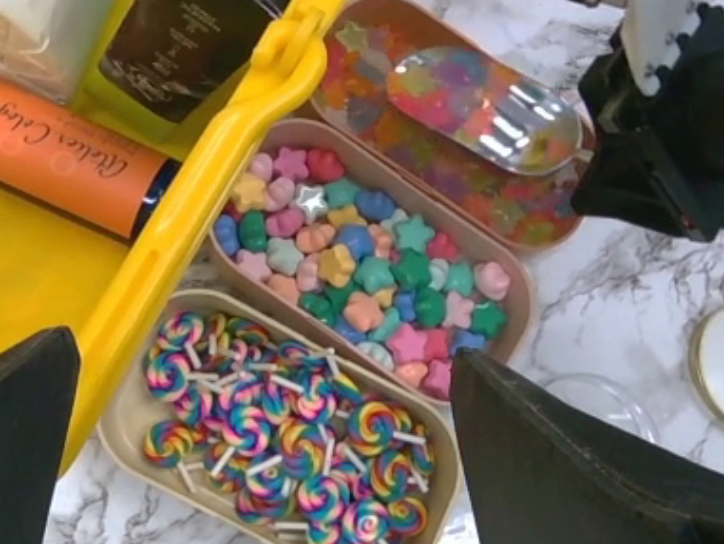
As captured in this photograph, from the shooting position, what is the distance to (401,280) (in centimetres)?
42.7

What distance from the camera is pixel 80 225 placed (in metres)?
0.410

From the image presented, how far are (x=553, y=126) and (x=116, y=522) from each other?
326 millimetres

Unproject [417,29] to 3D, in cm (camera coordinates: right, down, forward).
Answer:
(3.3, -15.2, 47.2)

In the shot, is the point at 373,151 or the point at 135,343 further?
the point at 373,151

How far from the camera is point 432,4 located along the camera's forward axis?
1.694ft

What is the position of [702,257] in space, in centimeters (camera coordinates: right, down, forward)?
(22.4, -1.0, 51.7)

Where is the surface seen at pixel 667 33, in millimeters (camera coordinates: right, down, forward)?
(126, -99, 321)

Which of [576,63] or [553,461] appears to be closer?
[553,461]

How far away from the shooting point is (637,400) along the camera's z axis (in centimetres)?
47.9

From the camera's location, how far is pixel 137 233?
37.6 cm

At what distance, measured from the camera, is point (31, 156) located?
360 mm

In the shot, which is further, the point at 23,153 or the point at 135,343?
the point at 23,153

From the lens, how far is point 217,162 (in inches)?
7.60

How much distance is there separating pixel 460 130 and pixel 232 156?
10.49 inches

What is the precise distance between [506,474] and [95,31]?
369mm

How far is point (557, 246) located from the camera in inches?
17.59

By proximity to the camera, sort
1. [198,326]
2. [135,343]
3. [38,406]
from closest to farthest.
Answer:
[38,406]
[135,343]
[198,326]

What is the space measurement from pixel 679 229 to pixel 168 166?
256 mm

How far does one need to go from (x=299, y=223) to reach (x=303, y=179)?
0.098ft

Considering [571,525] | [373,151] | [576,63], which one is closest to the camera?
[571,525]

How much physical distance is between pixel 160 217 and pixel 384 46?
325 millimetres

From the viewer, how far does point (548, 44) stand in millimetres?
531
